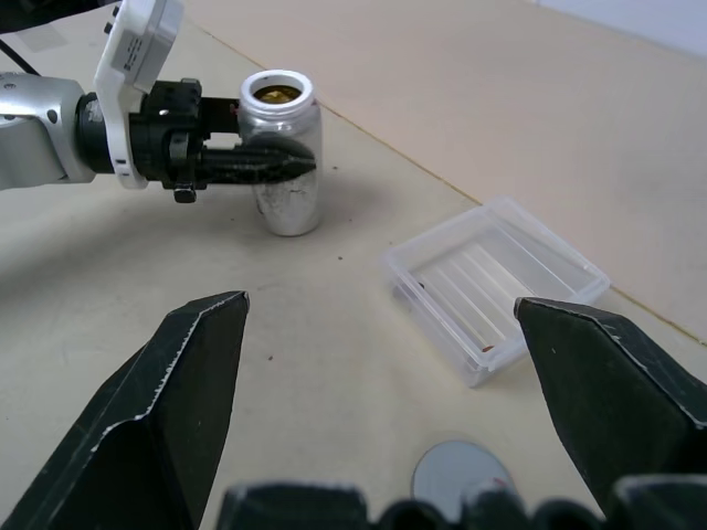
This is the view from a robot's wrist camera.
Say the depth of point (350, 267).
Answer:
0.307 m
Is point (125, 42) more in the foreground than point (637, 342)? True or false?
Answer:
false
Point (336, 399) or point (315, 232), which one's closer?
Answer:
point (336, 399)
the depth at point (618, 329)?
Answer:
0.073 m
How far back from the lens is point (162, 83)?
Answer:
0.272 m
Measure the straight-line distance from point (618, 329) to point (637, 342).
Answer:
0.004 m
